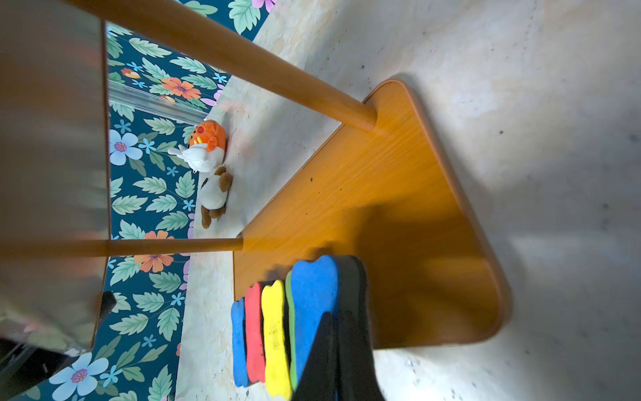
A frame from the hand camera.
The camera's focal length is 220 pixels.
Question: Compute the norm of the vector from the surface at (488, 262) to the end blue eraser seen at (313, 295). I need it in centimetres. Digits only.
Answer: 7.8

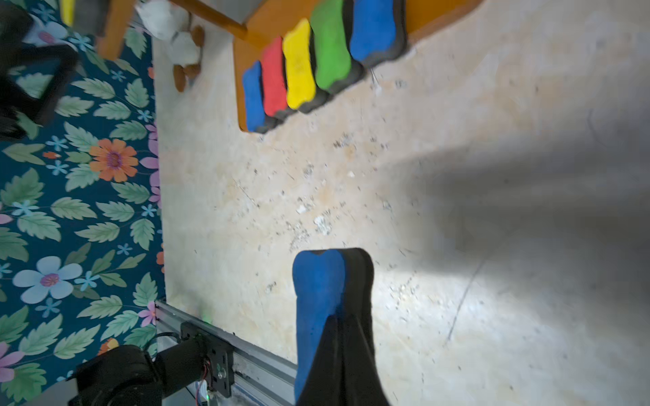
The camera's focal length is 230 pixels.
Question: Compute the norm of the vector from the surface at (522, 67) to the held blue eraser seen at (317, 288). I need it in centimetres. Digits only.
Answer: 16.3

